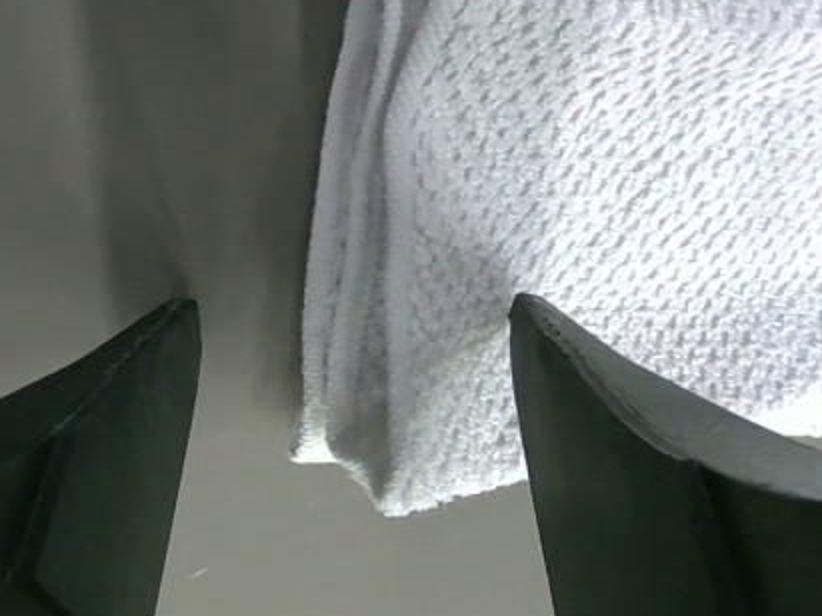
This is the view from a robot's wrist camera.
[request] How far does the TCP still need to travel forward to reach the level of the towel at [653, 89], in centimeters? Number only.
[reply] 2.6
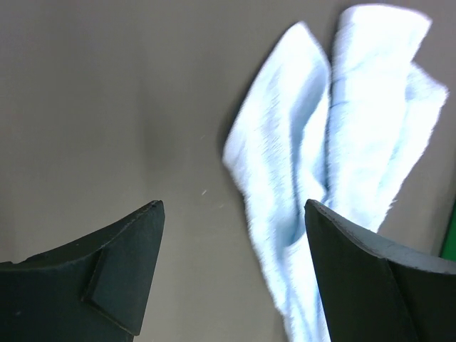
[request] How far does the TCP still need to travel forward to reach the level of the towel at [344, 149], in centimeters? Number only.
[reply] 10.0
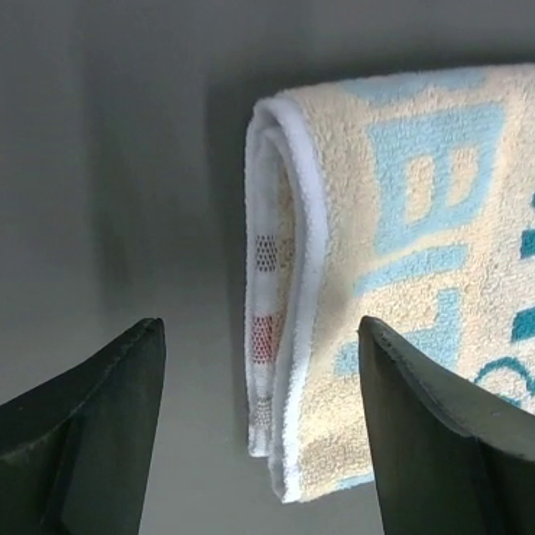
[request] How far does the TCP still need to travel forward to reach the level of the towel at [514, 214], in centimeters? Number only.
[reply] 3.8
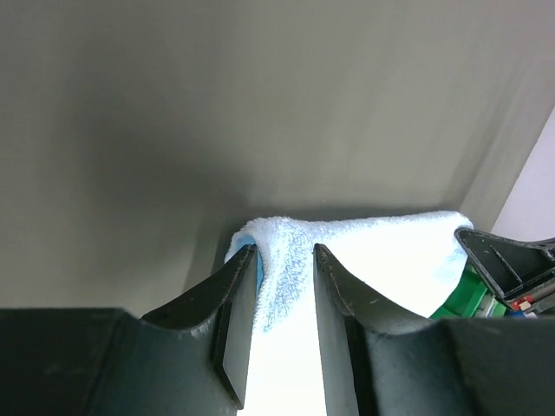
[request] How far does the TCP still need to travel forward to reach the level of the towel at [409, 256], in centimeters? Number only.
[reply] 8.3
